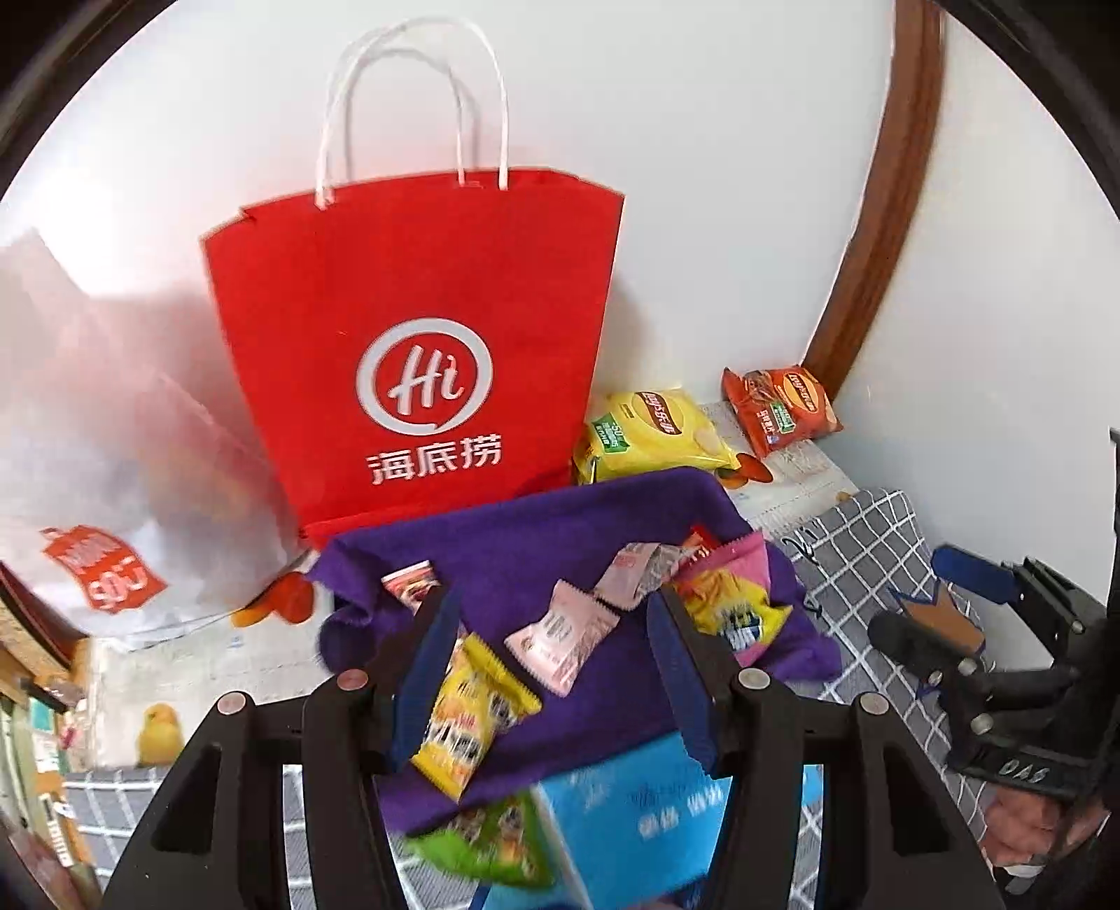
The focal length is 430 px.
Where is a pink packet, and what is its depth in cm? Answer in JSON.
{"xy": [554, 646], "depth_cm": 27.2}
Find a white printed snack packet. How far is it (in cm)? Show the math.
Location: (639, 570)
Edge pixels: (610, 604), (662, 544)
Size in pixels = √((662 − 610)² + (604 − 544)²) = 79 px
Physical size ≈ 6.0 cm
Distance = focal length × physical size ÷ size in pixels = 430 × 6.0 ÷ 79 = 32.7 cm
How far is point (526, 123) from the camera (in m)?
0.229
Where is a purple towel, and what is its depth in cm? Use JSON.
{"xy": [503, 554], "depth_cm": 34.2}
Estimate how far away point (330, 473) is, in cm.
26.8
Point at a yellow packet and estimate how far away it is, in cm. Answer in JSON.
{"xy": [480, 699], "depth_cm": 21.5}
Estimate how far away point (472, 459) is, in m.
0.307
